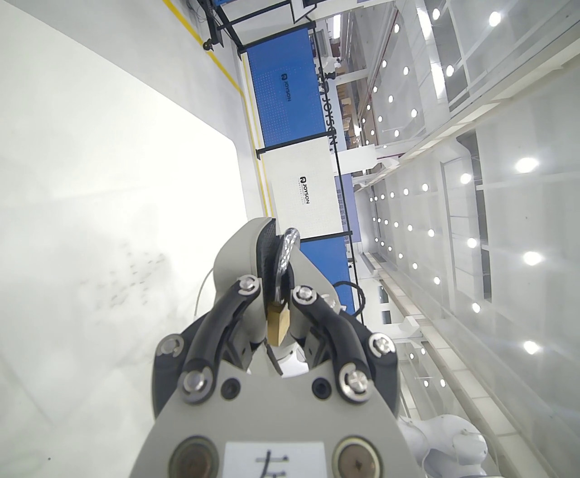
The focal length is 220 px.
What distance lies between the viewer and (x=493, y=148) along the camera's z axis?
349.8 centimetres

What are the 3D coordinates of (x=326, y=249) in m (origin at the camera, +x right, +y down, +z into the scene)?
(0.621, 0.143, 3.105)

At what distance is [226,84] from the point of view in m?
2.41

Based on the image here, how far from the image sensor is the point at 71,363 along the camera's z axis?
0.21 m

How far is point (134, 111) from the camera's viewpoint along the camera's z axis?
32.0 centimetres

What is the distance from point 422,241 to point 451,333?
8.098 ft

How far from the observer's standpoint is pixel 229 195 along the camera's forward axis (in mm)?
615

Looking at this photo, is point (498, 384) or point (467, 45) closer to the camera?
point (467, 45)

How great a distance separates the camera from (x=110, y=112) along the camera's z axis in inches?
11.04

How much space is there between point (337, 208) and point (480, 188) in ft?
10.75

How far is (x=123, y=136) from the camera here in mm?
297

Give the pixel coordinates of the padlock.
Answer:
(277,322)

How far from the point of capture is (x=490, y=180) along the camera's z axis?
12.117 feet

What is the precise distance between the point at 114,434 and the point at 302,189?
308.8cm

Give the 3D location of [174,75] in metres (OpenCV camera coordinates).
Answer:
(-0.788, -1.195, 1.516)

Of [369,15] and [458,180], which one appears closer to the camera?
[458,180]

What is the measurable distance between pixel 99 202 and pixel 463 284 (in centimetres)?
650.6

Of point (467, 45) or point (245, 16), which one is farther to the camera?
point (467, 45)
